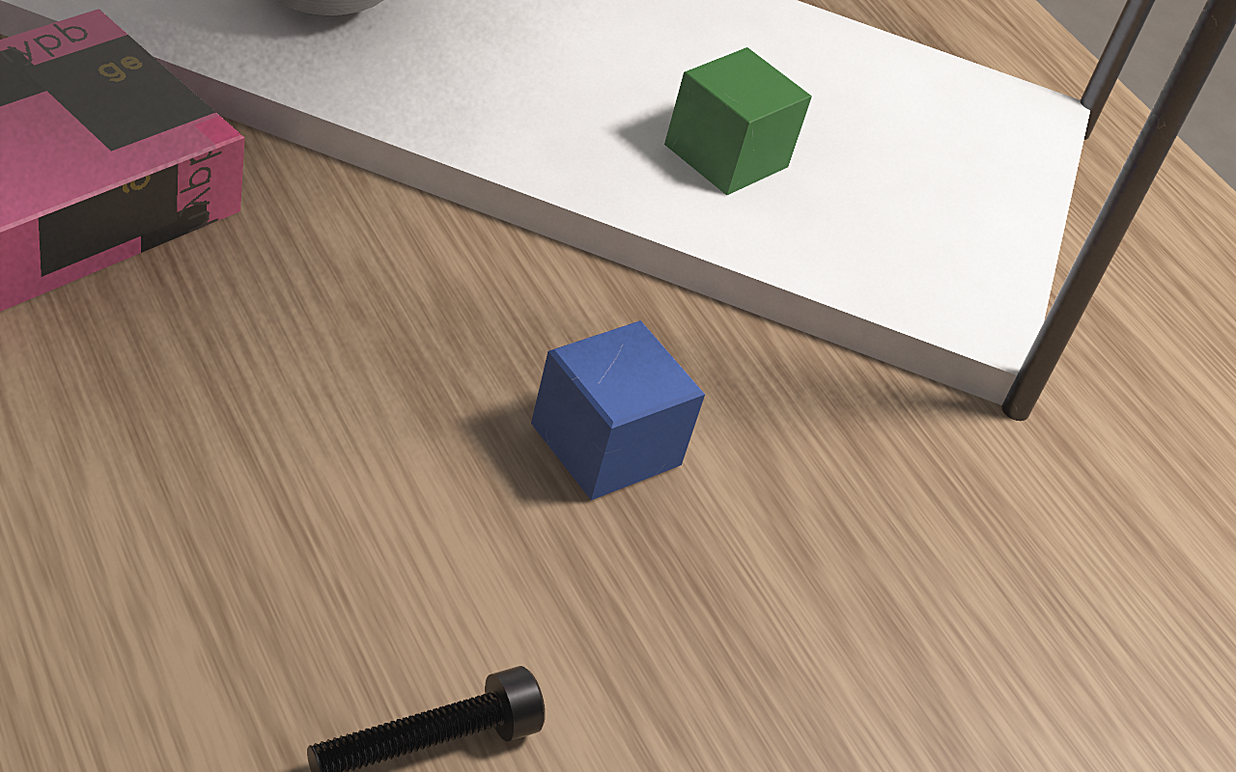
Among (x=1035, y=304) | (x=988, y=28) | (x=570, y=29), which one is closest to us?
(x=1035, y=304)

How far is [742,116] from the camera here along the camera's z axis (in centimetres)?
50.2

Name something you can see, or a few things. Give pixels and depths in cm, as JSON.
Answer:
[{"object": "cube", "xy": [616, 408], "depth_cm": 42.4}]

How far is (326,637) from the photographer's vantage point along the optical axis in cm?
39.5

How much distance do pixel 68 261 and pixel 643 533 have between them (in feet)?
0.54

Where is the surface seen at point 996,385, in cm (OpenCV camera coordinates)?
(10.7, 0.0, 49.2)

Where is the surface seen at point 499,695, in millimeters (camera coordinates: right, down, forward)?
(-26, 68, 380)

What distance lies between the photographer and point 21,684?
0.37m

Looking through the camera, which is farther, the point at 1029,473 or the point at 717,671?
the point at 1029,473

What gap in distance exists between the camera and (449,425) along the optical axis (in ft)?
1.47

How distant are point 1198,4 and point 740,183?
225.4 cm

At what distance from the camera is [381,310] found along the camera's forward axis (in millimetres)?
474

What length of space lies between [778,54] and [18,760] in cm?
34.0

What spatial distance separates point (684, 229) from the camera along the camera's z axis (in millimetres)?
504

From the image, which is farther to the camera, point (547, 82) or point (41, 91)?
point (547, 82)

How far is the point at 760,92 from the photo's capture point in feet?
1.68

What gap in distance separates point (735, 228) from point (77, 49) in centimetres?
19.3

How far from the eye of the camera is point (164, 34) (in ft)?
1.71
